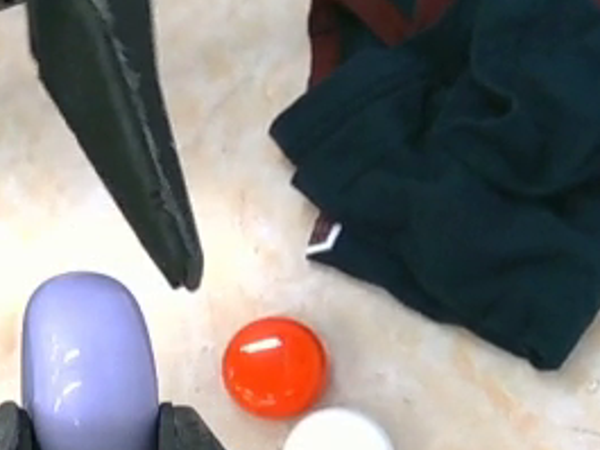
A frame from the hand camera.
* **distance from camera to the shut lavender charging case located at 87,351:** 132 mm.
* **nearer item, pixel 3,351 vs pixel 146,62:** Pixel 146,62.
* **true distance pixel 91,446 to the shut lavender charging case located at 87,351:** 15 mm.
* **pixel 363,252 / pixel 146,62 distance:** 282 mm.
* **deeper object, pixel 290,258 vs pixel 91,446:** Pixel 290,258.
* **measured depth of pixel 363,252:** 439 mm.
